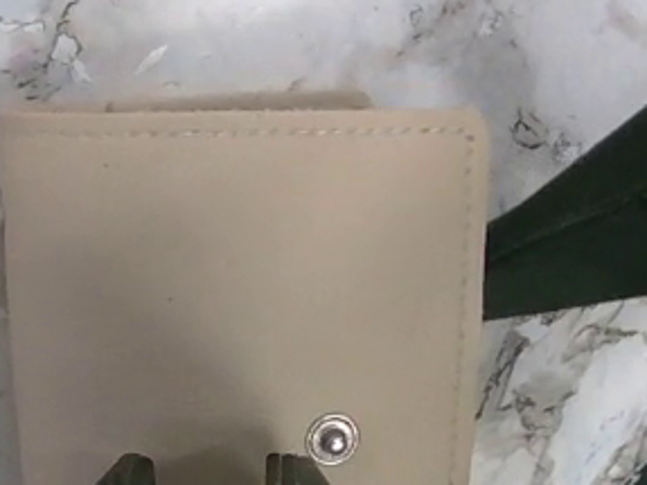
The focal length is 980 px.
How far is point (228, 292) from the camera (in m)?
0.15
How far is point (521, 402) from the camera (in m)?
0.25
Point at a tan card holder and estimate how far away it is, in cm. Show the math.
Pixel: (244, 244)
Edges: (18, 421), (473, 398)
Apparent size = sqrt((473 - 18)**2 + (421 - 398)**2) = 456 px
Actual size ~ 7.5 cm
Distance = focal length * actual size / apparent size = 980 * 7.5 / 456 = 16.1 cm
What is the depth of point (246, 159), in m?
0.15
